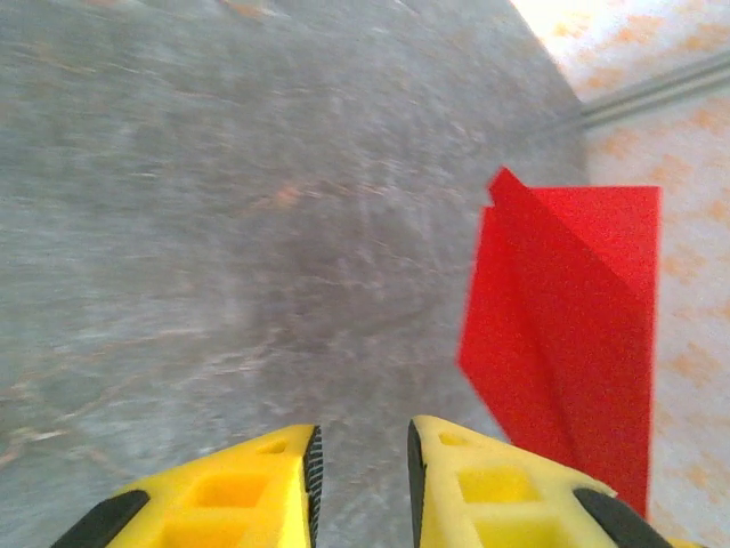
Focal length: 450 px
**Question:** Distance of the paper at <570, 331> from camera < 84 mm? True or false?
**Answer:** False.

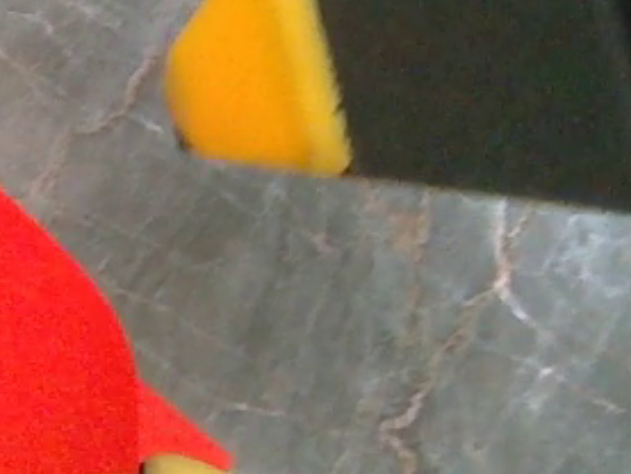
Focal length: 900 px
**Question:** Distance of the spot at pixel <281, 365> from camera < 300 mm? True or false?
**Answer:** True.

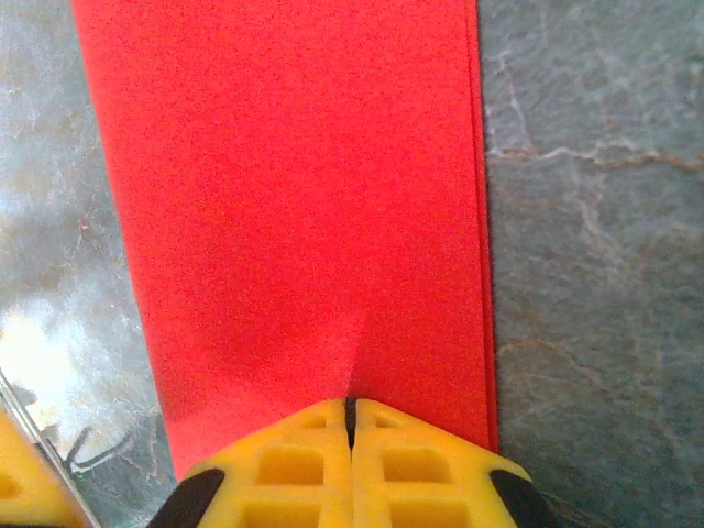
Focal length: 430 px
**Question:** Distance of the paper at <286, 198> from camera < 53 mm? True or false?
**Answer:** False.

